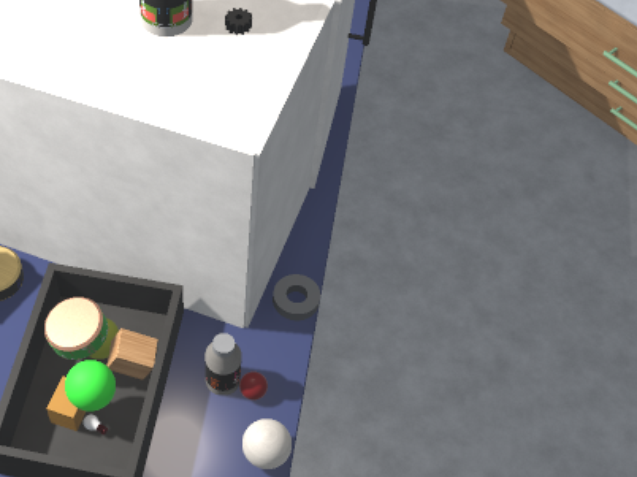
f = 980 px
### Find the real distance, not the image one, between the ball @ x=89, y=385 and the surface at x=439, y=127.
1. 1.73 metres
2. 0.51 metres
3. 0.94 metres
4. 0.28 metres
1

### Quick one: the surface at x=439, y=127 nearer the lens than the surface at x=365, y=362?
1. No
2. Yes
1

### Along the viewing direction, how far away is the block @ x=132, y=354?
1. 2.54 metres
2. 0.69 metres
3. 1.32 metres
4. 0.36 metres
3

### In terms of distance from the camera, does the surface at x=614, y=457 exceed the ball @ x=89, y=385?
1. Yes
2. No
1

